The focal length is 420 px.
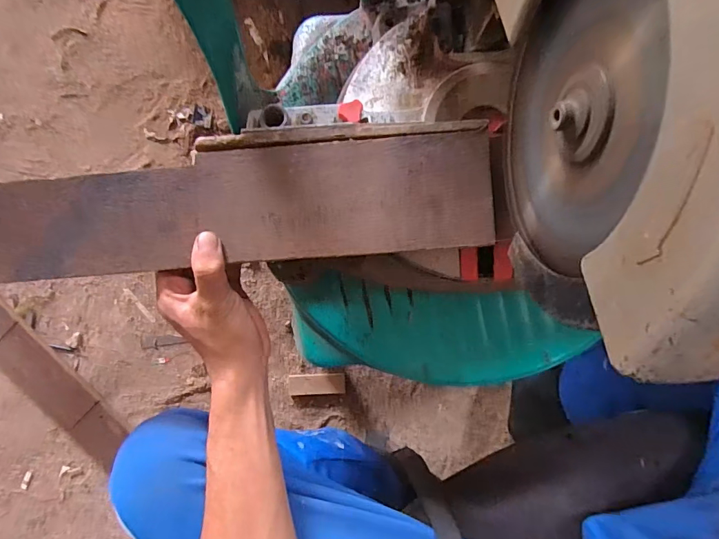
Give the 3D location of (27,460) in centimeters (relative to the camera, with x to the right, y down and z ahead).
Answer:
(-67.3, 38.7, 77.8)

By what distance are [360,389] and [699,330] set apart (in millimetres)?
714

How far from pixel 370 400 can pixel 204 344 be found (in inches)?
22.38

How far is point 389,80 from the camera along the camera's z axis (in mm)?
341

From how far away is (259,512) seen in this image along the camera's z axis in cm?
29.2

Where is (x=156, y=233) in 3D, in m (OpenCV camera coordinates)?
(-0.158, -0.028, 0.309)

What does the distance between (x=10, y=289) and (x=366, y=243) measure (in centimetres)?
84.1

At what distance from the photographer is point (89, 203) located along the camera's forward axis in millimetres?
307

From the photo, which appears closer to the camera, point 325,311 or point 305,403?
point 325,311

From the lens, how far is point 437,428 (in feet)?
2.685

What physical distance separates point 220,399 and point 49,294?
0.693 meters

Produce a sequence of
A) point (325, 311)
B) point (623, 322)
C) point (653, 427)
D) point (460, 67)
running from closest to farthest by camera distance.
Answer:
point (623, 322) → point (460, 67) → point (325, 311) → point (653, 427)

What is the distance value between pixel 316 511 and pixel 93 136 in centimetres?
80.9

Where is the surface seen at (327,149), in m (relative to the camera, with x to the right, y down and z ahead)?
(-0.024, -0.086, 0.298)

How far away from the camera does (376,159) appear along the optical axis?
11.86 inches

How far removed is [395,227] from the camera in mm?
302

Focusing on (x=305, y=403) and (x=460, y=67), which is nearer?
(x=460, y=67)

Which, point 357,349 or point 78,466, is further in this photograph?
point 78,466

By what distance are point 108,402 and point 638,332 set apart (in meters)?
0.892

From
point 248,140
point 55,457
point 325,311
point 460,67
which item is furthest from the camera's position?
point 55,457

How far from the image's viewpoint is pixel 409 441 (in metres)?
0.814

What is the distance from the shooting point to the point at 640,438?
42.3cm

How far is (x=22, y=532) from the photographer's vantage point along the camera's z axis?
814mm
